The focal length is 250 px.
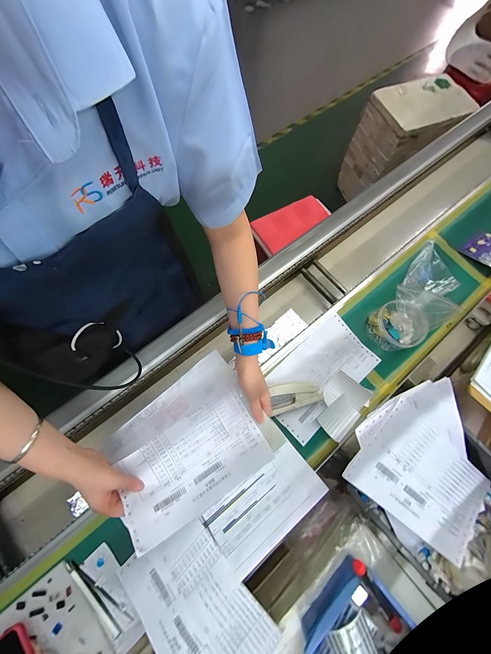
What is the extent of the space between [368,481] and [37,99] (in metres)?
0.490

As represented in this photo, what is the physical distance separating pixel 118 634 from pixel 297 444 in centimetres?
38.4

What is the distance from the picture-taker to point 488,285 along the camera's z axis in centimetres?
58.0

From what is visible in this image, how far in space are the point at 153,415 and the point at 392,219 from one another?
923mm

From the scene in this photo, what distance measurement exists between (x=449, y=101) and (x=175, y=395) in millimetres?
1754

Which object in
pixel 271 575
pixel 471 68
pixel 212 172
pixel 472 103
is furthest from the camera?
pixel 471 68

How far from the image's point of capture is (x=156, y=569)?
15.25 inches

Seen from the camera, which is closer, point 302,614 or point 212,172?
point 212,172

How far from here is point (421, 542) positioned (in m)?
0.377

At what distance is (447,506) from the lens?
1.252 feet

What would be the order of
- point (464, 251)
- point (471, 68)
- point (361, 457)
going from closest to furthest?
point (361, 457) < point (464, 251) < point (471, 68)

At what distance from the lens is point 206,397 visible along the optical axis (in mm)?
451

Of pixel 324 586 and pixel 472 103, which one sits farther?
pixel 472 103

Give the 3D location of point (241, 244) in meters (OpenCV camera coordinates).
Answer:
(-0.006, -0.123, 0.370)

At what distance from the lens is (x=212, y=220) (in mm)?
319

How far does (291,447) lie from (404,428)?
0.193m

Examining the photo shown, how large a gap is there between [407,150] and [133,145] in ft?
5.112

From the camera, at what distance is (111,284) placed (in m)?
0.299

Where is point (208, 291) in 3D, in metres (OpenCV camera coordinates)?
(-0.100, -0.096, 0.659)

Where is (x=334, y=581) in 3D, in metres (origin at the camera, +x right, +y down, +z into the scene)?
(0.134, 0.381, 0.371)

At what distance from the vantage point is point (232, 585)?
364 millimetres

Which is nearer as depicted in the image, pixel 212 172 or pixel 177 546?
pixel 212 172

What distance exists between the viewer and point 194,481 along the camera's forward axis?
0.408m
